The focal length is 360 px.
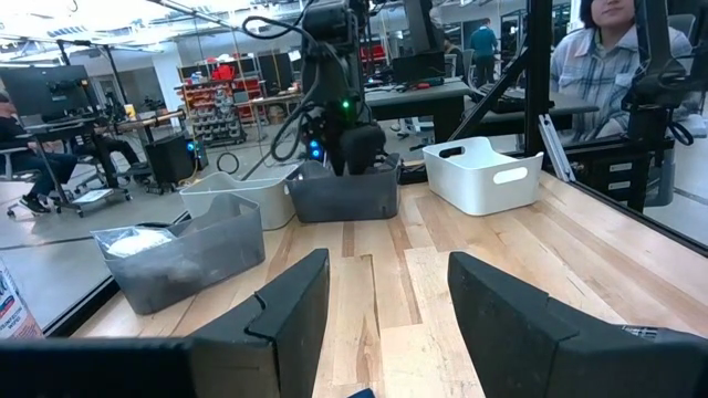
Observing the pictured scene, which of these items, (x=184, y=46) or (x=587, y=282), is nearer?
(x=587, y=282)

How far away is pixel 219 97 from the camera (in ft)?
11.331

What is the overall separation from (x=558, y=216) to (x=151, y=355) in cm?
45.3

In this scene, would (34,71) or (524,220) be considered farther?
(34,71)

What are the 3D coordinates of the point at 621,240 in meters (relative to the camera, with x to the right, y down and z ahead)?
(0.265, 0.038, 0.356)

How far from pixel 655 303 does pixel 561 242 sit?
9.8 cm

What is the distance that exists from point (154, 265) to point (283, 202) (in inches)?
7.73

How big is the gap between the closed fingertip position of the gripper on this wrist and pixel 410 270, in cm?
26.1

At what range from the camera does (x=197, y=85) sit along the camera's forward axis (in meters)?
3.438

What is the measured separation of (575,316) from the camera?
66 mm

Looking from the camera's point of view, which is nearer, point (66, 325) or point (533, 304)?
point (533, 304)

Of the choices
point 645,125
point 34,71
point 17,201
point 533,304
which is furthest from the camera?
point 17,201

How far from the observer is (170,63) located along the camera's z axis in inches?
135.75

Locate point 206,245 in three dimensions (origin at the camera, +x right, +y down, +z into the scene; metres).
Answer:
(-0.166, 0.048, 0.394)

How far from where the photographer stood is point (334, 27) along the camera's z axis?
1.427 feet

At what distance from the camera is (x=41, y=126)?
2.701 metres

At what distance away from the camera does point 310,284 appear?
8.1 cm

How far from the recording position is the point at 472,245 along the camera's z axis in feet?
1.262

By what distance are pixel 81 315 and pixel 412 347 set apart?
35.5 centimetres

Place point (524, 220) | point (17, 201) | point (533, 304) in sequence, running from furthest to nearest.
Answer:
point (17, 201) > point (524, 220) > point (533, 304)

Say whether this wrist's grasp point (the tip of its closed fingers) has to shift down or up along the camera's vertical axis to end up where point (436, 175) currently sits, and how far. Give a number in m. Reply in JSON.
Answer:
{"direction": "up", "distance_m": 0.059}

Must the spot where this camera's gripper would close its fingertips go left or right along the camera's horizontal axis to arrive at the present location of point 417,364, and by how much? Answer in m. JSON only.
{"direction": "right", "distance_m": 0.034}

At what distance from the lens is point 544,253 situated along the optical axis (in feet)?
1.161

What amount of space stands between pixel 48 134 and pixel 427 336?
3.514 m

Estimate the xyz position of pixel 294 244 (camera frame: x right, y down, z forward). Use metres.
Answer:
(-0.076, 0.052, 0.437)

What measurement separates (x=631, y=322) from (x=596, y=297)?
0.097 ft

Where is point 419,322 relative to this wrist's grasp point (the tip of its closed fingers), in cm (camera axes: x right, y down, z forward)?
(4.2, 8.1, 18.9)
